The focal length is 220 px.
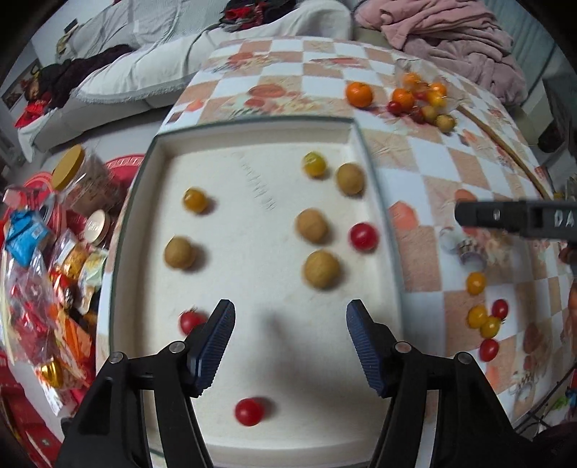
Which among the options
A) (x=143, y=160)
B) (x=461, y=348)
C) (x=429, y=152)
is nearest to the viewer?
(x=461, y=348)

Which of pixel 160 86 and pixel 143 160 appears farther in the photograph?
pixel 160 86

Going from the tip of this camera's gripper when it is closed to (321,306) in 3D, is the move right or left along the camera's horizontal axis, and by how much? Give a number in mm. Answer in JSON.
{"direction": "right", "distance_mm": 23}

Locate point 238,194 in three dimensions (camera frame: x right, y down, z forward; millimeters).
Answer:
(-46, -45, 188)

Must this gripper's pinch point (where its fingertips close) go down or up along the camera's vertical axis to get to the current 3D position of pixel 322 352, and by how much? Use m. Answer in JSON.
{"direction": "down", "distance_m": 0.041}

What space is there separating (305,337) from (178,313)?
0.326 ft

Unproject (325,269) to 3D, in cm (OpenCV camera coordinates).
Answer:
(2.3, 1.6, 14.4)

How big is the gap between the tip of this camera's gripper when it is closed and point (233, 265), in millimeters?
59

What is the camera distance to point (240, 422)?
11.3 cm

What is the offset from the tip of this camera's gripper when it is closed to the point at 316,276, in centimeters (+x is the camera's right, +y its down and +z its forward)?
(1.7, -1.5, 1.4)

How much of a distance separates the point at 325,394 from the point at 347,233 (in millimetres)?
127

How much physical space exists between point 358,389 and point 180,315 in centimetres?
14.6

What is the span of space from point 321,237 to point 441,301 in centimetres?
12.5

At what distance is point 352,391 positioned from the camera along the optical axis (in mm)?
134

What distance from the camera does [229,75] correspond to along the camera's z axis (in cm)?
27.6

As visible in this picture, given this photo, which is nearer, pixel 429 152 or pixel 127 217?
pixel 127 217

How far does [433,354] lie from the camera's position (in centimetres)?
14.5

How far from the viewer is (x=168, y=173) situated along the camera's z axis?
20.1 cm

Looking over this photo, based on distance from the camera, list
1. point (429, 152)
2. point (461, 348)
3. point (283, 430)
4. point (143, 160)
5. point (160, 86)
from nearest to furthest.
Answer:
point (283, 430), point (461, 348), point (143, 160), point (429, 152), point (160, 86)

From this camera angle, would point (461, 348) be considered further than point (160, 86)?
No

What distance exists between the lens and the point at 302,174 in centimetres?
19.7

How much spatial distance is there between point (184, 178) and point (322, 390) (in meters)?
0.22

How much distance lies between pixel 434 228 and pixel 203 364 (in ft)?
0.71

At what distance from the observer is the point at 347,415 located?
12.7 centimetres

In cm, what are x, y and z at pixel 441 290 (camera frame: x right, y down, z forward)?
(13.5, 4.0, 16.4)

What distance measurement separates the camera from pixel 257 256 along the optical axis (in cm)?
16.8

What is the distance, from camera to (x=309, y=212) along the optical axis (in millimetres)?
159
